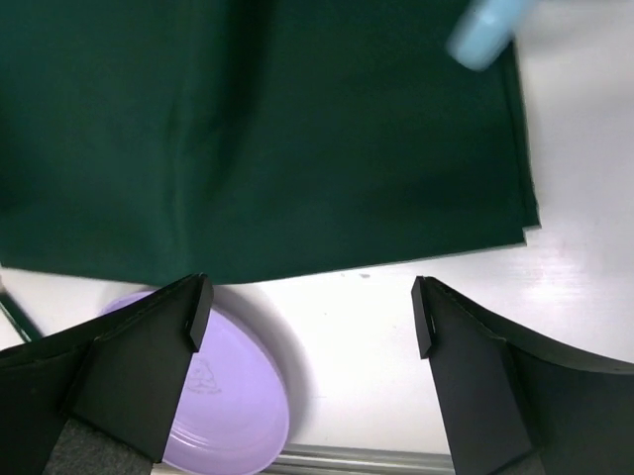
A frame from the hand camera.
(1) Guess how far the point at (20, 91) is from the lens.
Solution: Somewhere near 295 mm.
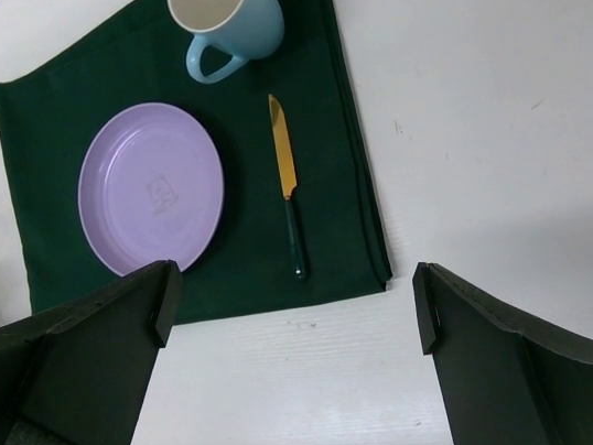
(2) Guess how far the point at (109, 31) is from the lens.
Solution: Somewhere near 535 mm.
